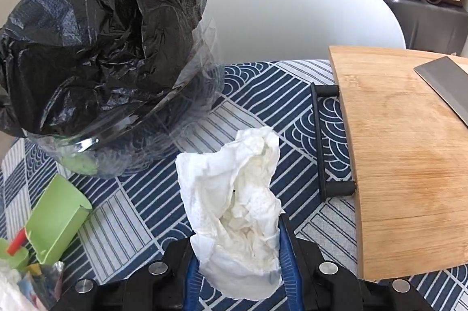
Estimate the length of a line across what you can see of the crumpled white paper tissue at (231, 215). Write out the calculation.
Physical size ≈ 3.9 cm
Opposite edges: (188, 218), (280, 212)
Size in the image = √((280 − 188)² + (218 − 212)²) = 92 px
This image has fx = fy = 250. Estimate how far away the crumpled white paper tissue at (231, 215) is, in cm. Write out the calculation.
Depth = focal length × physical size / size in the image = 250 × 3.9 / 92 = 10.6 cm
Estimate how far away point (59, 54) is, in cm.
9.2
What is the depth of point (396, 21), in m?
0.263
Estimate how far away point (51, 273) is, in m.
0.185
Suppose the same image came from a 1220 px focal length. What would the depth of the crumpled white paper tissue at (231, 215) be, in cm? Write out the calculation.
Depth = focal length × physical size / size in the image = 1220 × 3.9 / 92 = 51.7 cm
